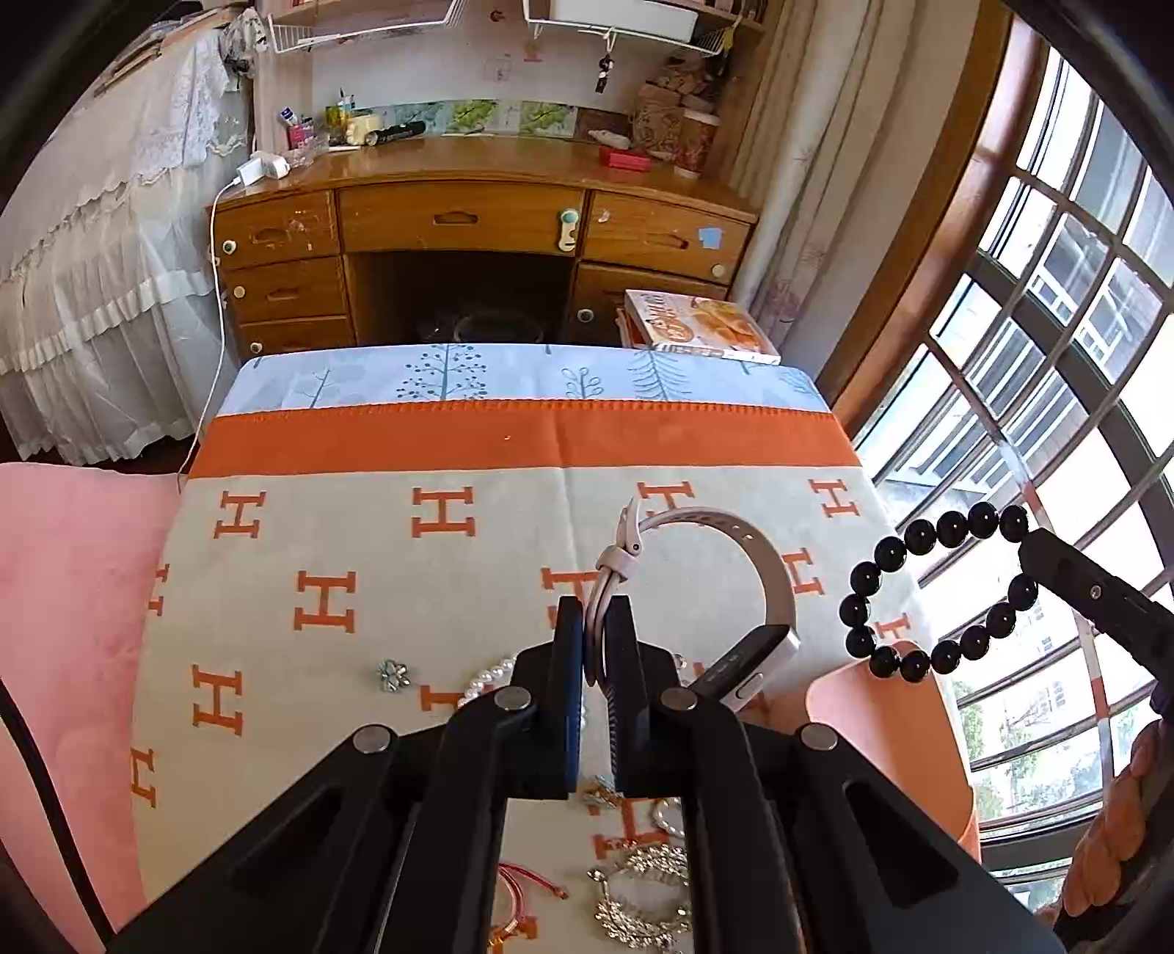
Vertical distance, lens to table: 28 cm.
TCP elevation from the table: 15 cm.
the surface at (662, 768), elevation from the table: 20 cm.
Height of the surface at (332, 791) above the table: 20 cm.
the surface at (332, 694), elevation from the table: 0 cm.
